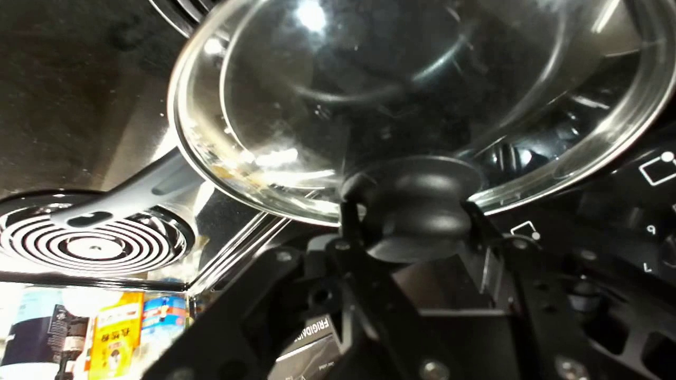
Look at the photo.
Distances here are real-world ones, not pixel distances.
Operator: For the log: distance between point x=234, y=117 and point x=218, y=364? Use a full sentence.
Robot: The vector from point x=234, y=117 to point x=218, y=364 has a length of 102 mm.
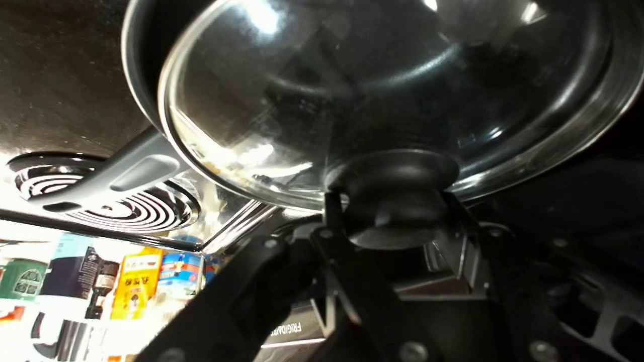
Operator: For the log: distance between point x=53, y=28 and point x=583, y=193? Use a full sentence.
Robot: The vector from point x=53, y=28 to point x=583, y=193 has a length of 329 mm.
